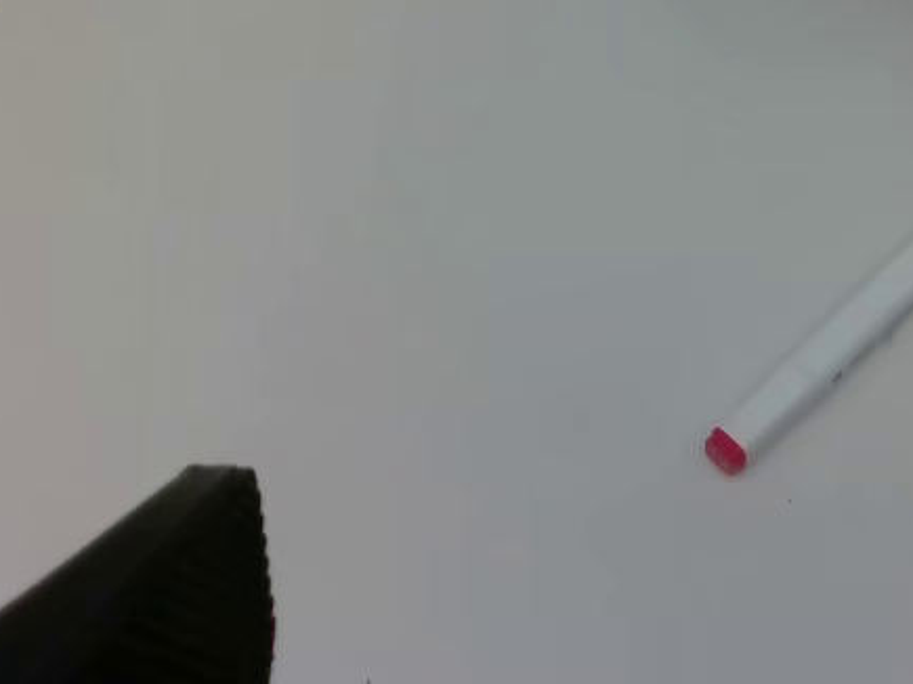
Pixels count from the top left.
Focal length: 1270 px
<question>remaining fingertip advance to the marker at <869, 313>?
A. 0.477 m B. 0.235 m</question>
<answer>B.</answer>
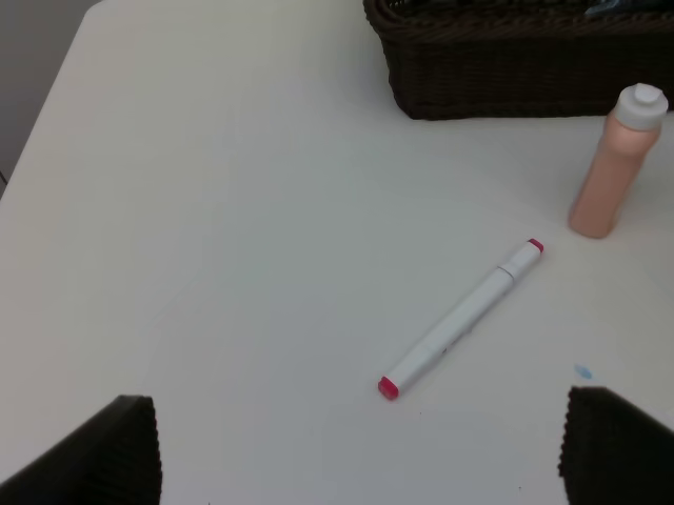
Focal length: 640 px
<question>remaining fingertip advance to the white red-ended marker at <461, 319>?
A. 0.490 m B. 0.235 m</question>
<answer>B.</answer>
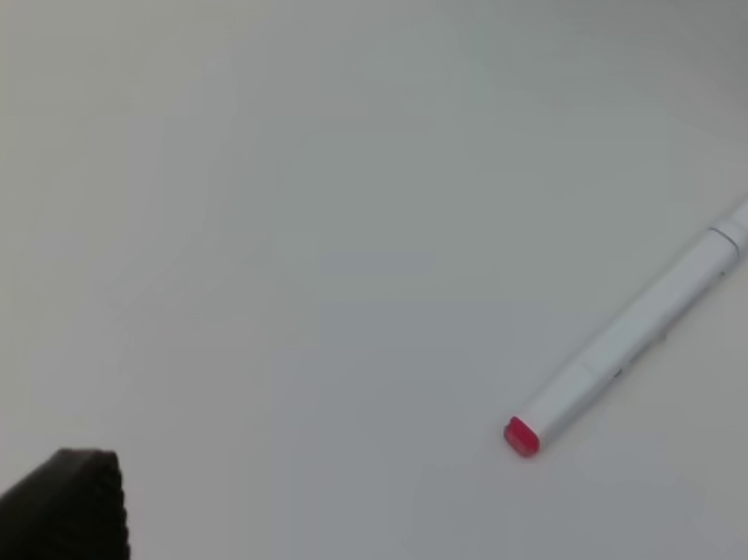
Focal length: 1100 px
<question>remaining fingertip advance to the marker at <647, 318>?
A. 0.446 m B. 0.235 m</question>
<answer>B.</answer>
